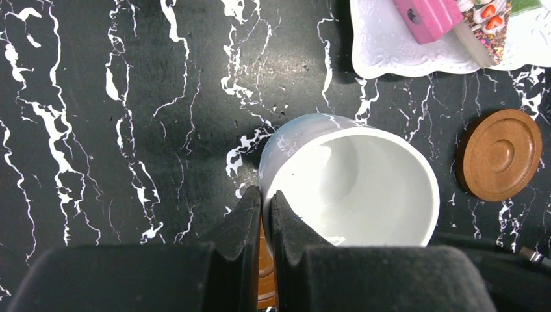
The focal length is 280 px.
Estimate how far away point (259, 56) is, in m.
0.261
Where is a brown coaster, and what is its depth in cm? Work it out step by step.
Position in the image: (499, 144)
Endpoints: (474, 194), (524, 113)
Span in pixels = sqrt((524 - 474)**2 + (194 - 113)**2) = 95 px
Real span ~ 10.8 cm
Depth = focal length * real span / span in pixels = 280 * 10.8 / 95 = 31.8 cm
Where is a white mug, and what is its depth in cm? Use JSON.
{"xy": [353, 177], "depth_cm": 18.7}
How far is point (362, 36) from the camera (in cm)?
26.2
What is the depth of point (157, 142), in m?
0.257
